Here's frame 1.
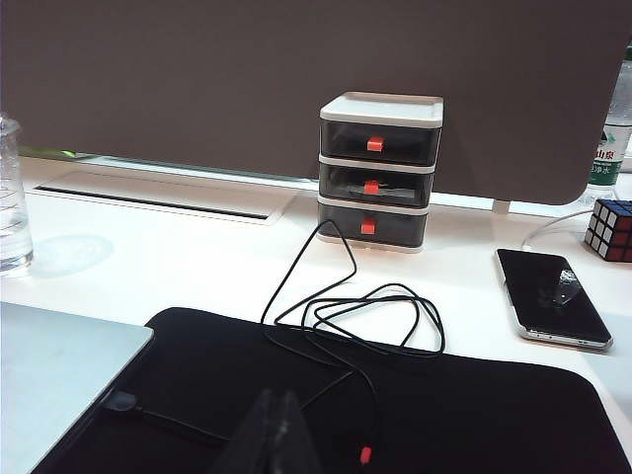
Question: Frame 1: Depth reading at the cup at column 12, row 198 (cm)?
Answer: Roughly 43.6 cm from the viewpoint.

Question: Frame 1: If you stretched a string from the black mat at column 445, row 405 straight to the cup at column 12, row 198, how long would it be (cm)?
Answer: About 43.3 cm.

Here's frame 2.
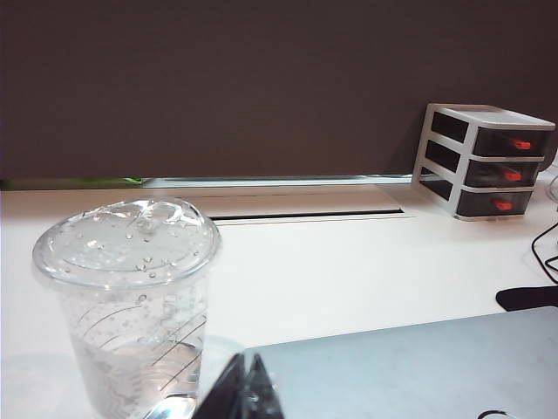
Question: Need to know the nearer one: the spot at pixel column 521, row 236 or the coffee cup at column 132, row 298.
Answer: Closer: the coffee cup at column 132, row 298

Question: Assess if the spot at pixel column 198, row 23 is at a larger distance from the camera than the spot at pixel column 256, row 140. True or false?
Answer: False

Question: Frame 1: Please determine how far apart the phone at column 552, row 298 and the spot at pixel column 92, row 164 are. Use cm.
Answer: 74.1 cm

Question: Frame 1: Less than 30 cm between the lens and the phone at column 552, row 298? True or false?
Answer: False

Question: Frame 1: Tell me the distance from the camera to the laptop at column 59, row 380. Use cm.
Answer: Depth: 29.9 cm.

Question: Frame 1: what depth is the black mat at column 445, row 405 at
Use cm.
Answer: Its depth is about 30.9 cm.

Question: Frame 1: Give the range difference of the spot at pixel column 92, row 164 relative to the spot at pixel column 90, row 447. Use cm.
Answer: Around 52.3 cm deeper.

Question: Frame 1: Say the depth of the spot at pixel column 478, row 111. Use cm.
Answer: The spot at pixel column 478, row 111 sits about 59.7 cm away.

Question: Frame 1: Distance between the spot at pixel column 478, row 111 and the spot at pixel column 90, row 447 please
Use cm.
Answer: They're about 55.8 cm apart.

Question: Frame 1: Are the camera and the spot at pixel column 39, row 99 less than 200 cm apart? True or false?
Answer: True

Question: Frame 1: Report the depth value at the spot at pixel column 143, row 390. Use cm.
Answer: The depth is 31.0 cm.

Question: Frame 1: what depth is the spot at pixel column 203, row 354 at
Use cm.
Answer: 34.6 cm from the camera.

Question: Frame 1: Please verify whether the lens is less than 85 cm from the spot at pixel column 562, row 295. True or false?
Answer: True

